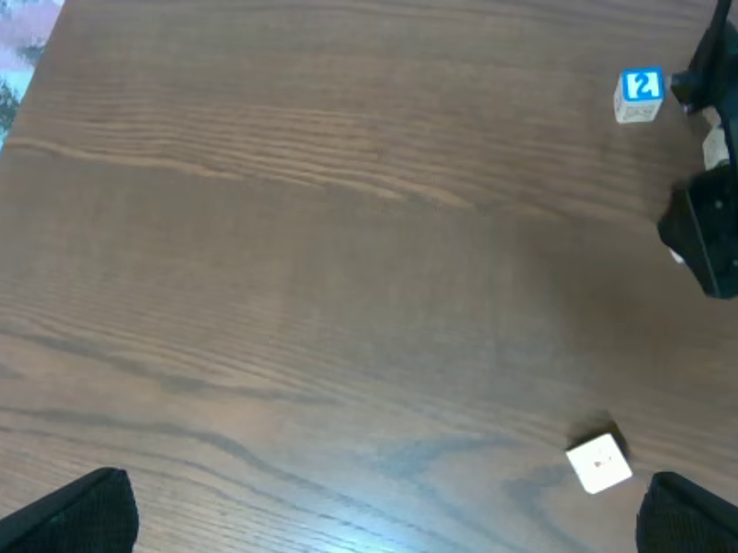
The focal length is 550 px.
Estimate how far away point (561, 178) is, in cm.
45.7
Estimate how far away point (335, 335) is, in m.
0.459
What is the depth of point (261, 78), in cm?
54.7
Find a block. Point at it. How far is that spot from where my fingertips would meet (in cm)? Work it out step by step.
Where the fingertips would meet: pixel (376, 499), depth ≈ 9.5 cm
Block: pixel (642, 83), depth ≈ 43.4 cm
Forward = object depth - fingertip depth = 43.4 - 9.5 = 33.9 cm
Right of the fingertips ≈ 20.8 cm
Down from the fingertips ≈ -21.0 cm
Total distance = sqrt(forward^2 + right^2 + down^2) = sqrt(33.9^2 + 20.8^2 + (-21.0)^2) = 45.0 cm
